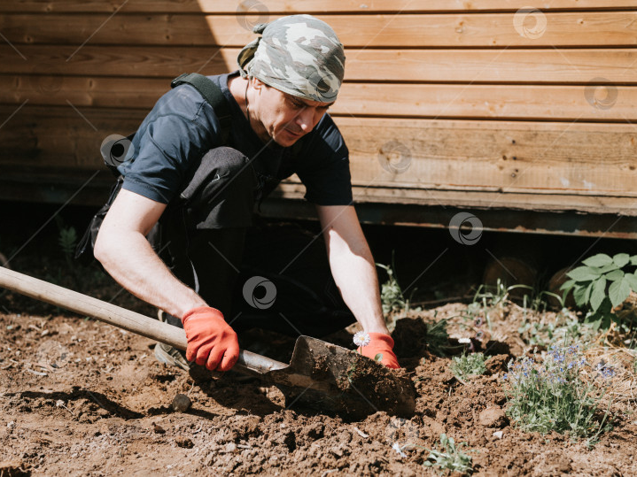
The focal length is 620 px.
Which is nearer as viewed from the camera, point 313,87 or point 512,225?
point 313,87

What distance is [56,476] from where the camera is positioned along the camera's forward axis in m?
2.07

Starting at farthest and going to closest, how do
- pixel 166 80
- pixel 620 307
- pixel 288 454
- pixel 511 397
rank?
1. pixel 166 80
2. pixel 620 307
3. pixel 511 397
4. pixel 288 454

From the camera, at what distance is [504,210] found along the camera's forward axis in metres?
3.72

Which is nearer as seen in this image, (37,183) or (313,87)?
(313,87)

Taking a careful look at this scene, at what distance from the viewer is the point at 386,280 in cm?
446

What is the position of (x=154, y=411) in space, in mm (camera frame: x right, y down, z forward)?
(-702, 743, 2663)

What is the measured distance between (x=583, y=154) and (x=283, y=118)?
6.67ft

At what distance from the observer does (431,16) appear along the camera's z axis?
370 centimetres

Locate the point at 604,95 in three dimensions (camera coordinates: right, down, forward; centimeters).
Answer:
(164, -82, 361)

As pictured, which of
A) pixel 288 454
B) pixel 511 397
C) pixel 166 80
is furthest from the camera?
pixel 166 80

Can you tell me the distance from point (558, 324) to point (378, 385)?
5.44 ft

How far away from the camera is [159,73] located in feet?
13.4

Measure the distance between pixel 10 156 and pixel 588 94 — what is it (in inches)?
152

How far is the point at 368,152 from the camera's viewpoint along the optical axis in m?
3.98

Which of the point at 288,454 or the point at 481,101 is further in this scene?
the point at 481,101

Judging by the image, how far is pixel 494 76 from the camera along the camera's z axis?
371 cm

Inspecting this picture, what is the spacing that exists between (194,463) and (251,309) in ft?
3.49

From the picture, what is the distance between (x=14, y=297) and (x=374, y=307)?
236 centimetres

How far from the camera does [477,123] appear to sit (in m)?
3.81

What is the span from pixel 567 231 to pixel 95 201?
3.01 m

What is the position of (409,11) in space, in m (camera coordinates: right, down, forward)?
(0.54, -1.35, 3.72)

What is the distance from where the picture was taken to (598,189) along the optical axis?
3.71m
